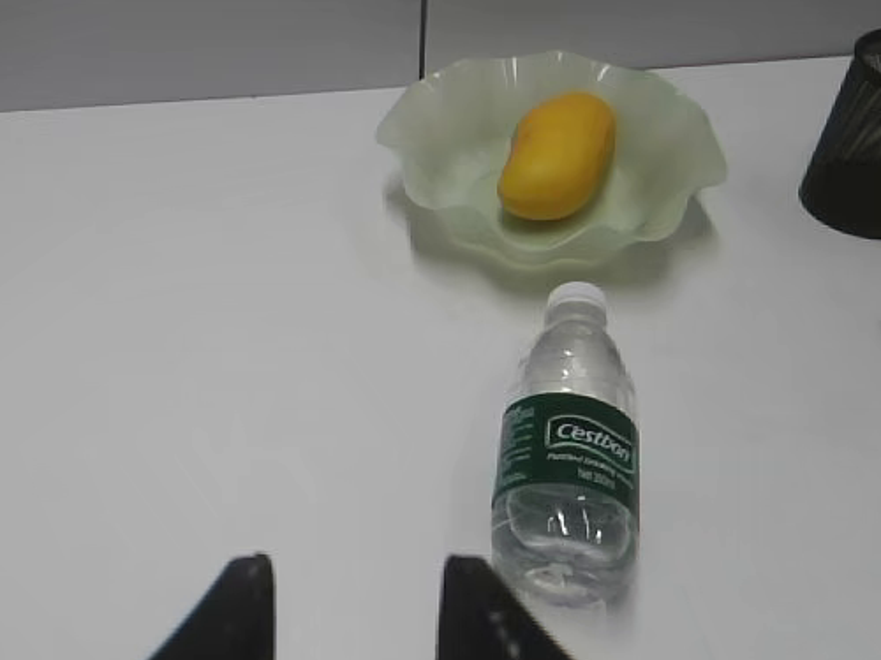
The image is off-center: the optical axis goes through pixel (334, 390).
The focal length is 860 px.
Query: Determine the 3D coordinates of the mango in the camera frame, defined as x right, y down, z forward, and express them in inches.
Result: (5.5, -5.6, 21.3)
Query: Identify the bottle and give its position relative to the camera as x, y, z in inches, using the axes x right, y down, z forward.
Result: (3.7, 1.5, 13.7)
